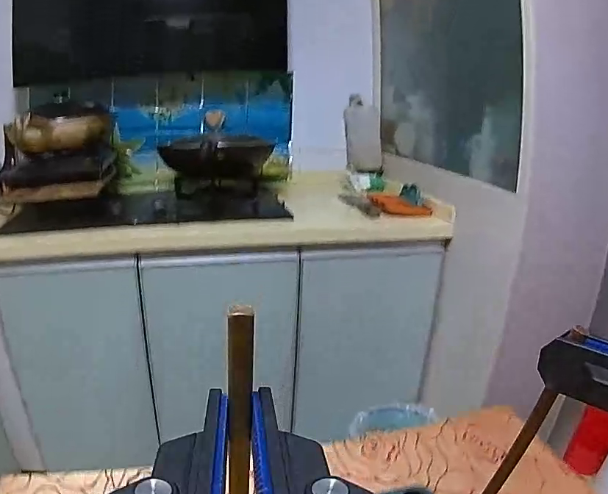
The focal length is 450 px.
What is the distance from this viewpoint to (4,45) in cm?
116.8

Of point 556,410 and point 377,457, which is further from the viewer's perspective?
point 556,410

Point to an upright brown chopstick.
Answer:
[238, 467]

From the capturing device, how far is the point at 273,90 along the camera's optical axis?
4.768 ft

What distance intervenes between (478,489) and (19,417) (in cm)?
114.4

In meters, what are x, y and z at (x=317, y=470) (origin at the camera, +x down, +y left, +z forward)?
(0.047, -0.004, 0.088)

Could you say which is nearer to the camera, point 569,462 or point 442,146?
point 569,462

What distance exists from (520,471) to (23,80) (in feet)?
4.968

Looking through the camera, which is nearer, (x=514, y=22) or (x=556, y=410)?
(x=514, y=22)

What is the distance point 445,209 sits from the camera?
1.125 m

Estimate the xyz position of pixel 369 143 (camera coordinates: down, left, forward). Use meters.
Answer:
(-0.344, -0.223, 1.478)

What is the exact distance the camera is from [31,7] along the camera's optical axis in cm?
106.0

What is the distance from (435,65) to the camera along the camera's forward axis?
1138mm

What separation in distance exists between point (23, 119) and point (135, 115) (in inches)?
17.43

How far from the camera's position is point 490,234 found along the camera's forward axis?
0.956m

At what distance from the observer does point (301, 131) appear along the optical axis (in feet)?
4.996

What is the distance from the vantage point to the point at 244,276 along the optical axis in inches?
40.18

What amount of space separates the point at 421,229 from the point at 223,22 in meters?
0.833
